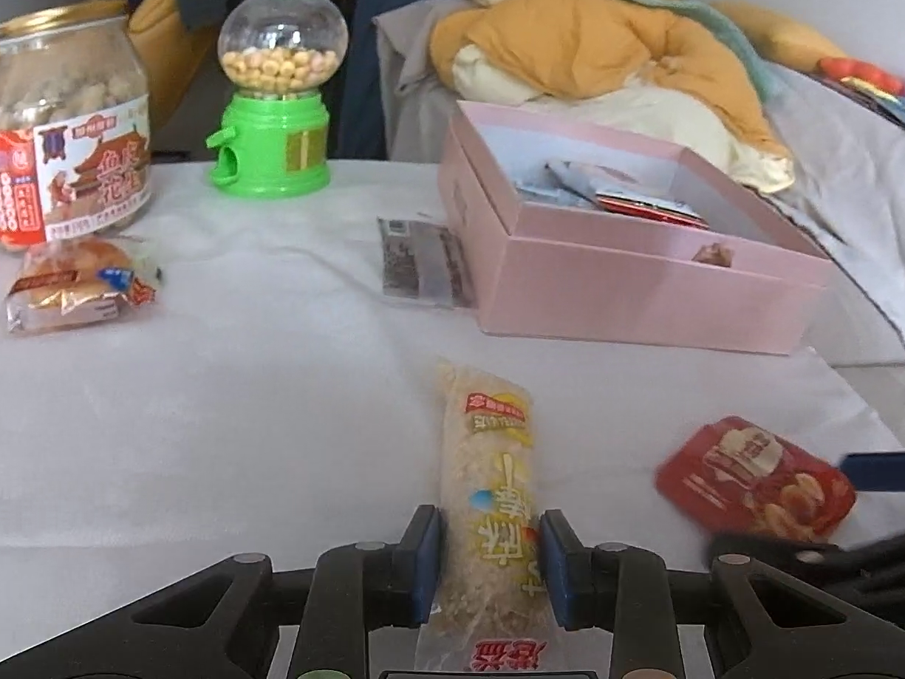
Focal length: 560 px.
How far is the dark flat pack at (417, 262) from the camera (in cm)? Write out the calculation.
Actual span ≈ 4.3 cm
Edges: (382, 264), (463, 261)
Span in the image = √((463 − 382)² + (264 − 261)²) = 81 px
Distance from the camera = focal length × actual span ÷ span in the image = 560 × 4.3 ÷ 81 = 29.7 cm
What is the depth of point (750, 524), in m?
0.18
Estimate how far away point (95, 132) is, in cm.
21.9
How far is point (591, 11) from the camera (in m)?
0.85
